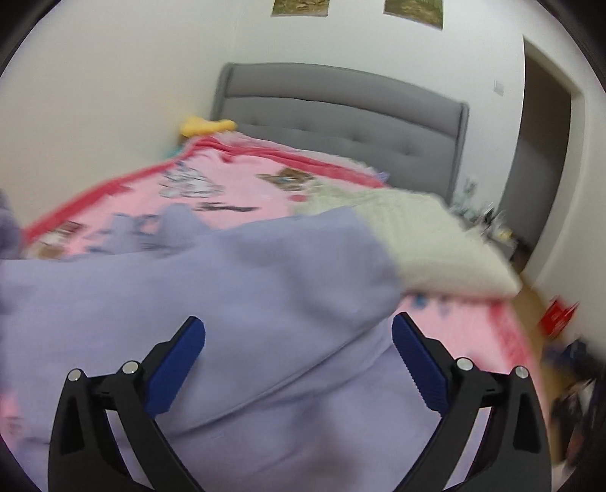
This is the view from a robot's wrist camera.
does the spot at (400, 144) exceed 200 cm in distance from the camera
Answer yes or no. No
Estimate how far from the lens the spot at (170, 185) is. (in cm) ~65.7 cm
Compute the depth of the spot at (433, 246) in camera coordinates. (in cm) ~37.6 cm
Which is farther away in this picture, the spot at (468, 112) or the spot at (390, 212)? The spot at (468, 112)
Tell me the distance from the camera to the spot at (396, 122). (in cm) ~106.6 cm
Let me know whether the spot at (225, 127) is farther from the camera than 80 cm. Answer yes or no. Yes
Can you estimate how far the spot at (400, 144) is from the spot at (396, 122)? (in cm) ~12.8 cm
